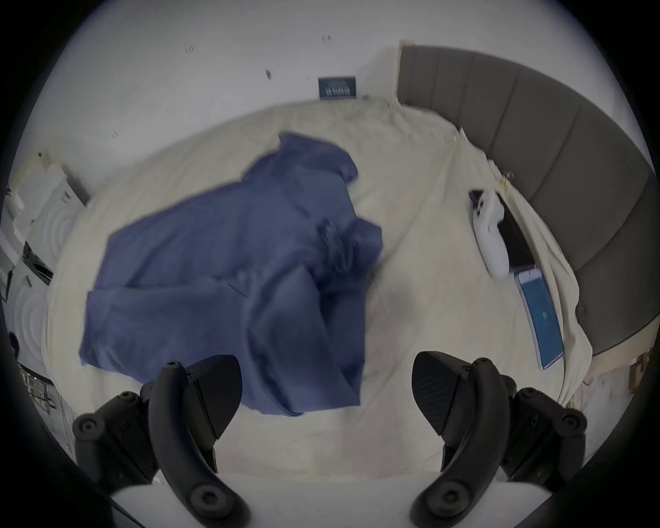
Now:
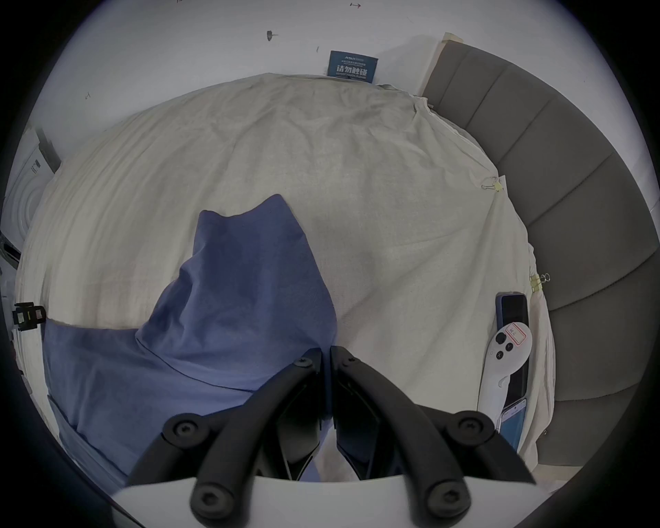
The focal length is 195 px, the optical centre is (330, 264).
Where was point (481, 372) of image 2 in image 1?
[472, 233]
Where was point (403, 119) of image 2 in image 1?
[380, 113]
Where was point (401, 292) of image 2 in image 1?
[388, 186]
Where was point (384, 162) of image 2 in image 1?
[367, 137]
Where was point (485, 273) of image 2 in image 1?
[451, 177]
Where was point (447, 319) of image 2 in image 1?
[425, 198]
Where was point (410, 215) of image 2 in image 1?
[388, 156]
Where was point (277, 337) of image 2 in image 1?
[316, 206]
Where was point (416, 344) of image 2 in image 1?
[406, 209]
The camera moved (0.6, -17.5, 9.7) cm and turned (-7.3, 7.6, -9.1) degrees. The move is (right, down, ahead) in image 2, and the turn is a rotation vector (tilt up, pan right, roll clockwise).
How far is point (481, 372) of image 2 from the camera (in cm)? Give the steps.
In image 1: (472, 233)
Lens distortion: too large to triangulate
Estimated depth ≈ 16.3 cm
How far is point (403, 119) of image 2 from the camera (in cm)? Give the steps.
In image 1: (380, 113)
Lens distortion: too large to triangulate
Estimated depth ≈ 34.2 cm
